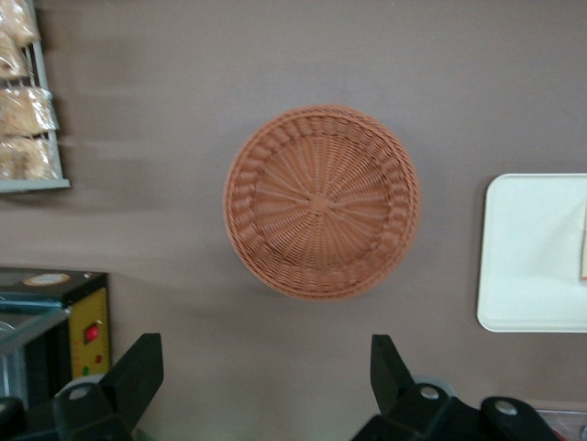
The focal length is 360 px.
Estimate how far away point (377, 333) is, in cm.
61.5
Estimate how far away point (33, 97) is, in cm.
54.3
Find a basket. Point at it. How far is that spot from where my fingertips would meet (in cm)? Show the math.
Where the fingertips would meet: pixel (269, 339), depth: about 16.3 cm
Basket: pixel (323, 190), depth: about 57.2 cm
Ahead = object depth - fingertip depth = 57.2 - 16.3 = 40.9 cm
Right of the fingertips: about 5.6 cm
Down from the fingertips: about -10.8 cm
Distance = sqrt(ahead^2 + right^2 + down^2) = sqrt(40.9^2 + 5.6^2 + (-10.8)^2) = 42.7 cm
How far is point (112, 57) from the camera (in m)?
0.56
